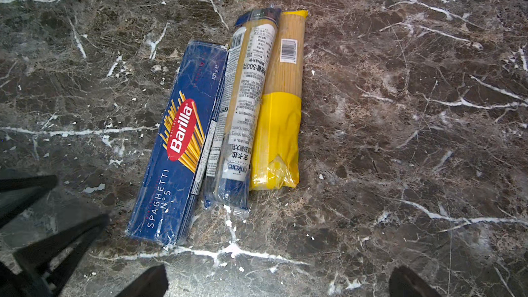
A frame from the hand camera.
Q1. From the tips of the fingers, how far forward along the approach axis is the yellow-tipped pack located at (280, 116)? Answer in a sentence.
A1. Along the gripper's pointing direction, the yellow-tipped pack located at (280, 116) lies ahead of the fingertips by 9.2in.

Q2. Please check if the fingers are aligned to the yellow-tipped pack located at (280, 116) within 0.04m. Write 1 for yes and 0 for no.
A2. 1

